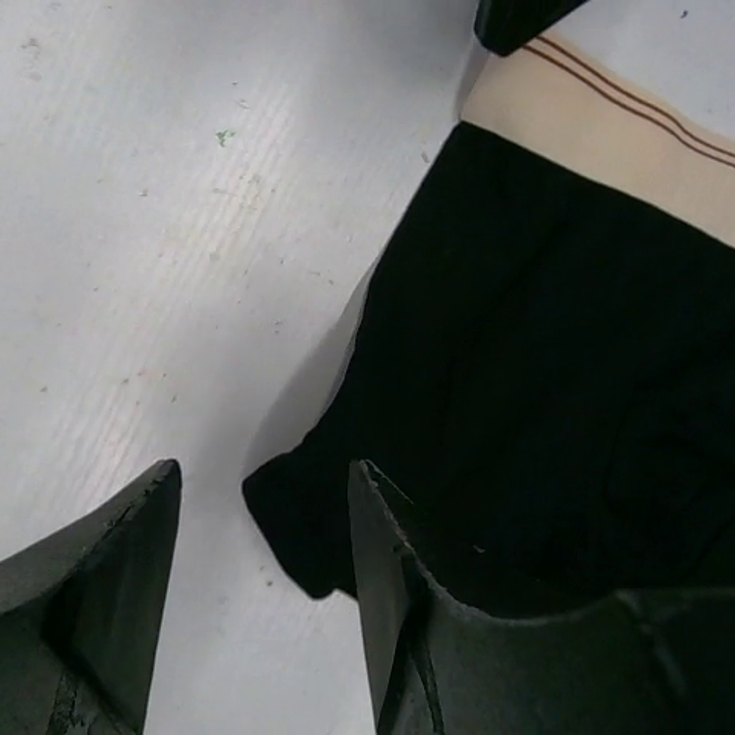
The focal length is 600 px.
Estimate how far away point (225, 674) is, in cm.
22.0
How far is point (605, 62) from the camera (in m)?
0.209
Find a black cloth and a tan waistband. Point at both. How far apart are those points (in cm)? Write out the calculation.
Black cloth: at (559, 383), depth ≈ 21.3 cm
Tan waistband: at (545, 98), depth ≈ 20.8 cm
Offset in the image plane ≈ 10.1 cm
Depth offset = 21.3 - 20.8 = 0.5 cm
Straight-line distance = √(offset in the image plane² + depth offset²) = √(10.1² + 0.5²) = 10.1 cm
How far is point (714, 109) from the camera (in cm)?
21.4
